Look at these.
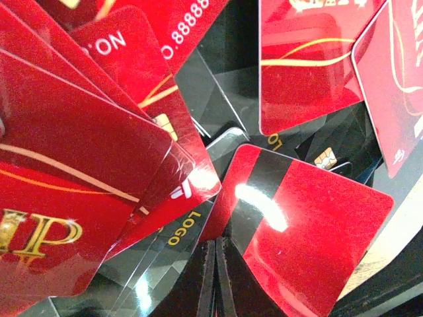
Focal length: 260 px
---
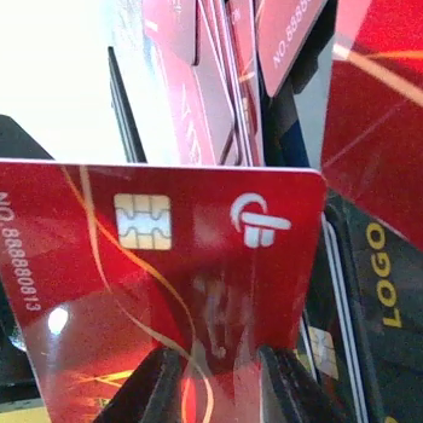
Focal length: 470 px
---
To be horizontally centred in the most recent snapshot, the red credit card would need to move right.
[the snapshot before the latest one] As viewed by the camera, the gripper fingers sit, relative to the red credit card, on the left.
